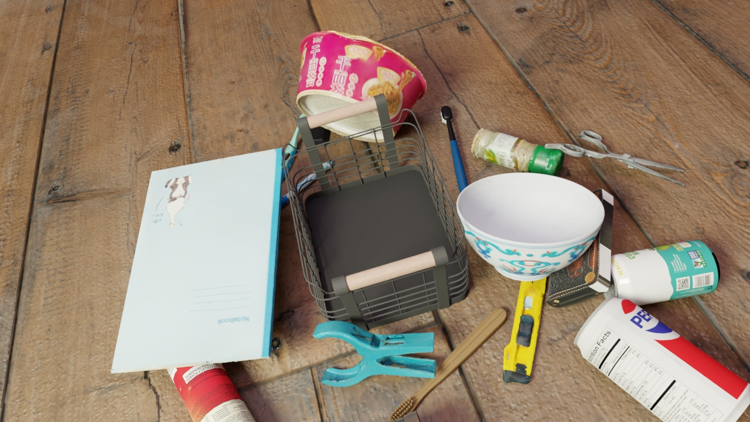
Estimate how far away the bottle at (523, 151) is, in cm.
67.8
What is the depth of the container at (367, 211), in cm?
60.4
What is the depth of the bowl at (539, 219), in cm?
56.4
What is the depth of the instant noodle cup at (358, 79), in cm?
71.2
